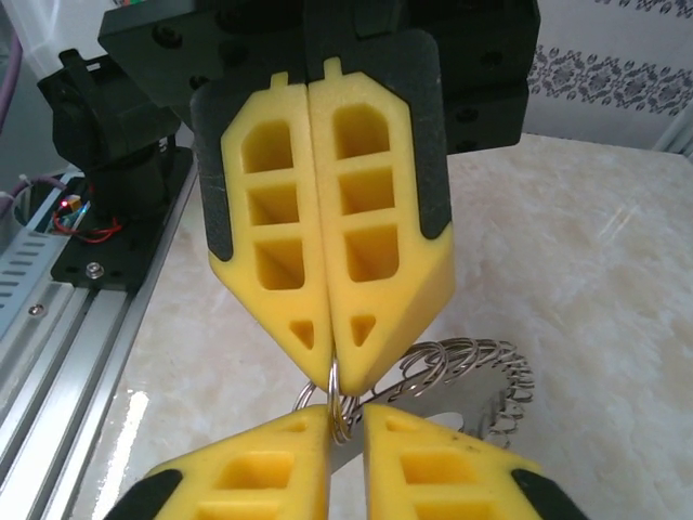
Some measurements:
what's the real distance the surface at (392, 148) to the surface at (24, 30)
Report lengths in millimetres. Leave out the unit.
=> 320
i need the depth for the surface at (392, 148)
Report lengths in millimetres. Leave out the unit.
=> 81
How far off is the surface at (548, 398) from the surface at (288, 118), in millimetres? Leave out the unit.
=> 340
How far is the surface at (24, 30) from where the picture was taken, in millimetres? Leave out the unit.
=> 275
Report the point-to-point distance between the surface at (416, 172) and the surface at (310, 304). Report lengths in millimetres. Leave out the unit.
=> 33
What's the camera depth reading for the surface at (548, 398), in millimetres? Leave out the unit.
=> 342
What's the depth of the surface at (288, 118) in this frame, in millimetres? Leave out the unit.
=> 85
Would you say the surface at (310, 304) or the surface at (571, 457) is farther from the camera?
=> surface at (571, 457)
